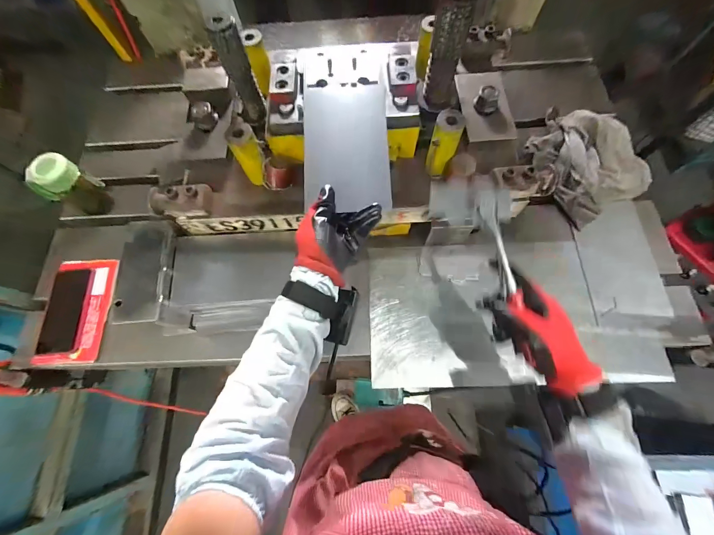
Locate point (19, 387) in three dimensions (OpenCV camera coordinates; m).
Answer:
(-0.614, 0.219, 0.549)

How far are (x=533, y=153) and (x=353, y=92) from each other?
42.8cm

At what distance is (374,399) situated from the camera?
3.897 feet

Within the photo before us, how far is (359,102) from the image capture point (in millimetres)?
452

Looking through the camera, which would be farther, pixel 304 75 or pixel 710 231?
pixel 710 231

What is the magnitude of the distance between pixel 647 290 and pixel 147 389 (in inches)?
66.54

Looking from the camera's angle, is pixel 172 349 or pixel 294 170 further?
pixel 172 349

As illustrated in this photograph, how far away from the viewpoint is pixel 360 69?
0.477 meters

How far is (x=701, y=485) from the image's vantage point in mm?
974

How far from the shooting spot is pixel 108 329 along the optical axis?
57.5cm

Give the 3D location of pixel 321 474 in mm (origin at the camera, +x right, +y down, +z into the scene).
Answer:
(-53, 305, 446)

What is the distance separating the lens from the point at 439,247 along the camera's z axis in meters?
0.580

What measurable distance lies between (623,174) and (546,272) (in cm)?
28.3

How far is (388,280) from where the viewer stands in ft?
1.929

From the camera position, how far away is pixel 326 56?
19.10 inches

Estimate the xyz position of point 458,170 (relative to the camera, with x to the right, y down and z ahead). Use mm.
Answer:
(156, -149, 464)

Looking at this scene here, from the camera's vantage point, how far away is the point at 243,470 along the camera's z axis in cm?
25.7

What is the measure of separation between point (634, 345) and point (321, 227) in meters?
0.575

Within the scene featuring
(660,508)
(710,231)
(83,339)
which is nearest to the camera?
(660,508)

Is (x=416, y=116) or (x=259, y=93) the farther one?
(x=259, y=93)

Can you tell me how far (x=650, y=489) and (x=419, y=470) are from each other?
22.4cm

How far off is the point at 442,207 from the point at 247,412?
0.344 meters

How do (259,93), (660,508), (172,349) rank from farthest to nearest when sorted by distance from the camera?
(172,349) → (259,93) → (660,508)
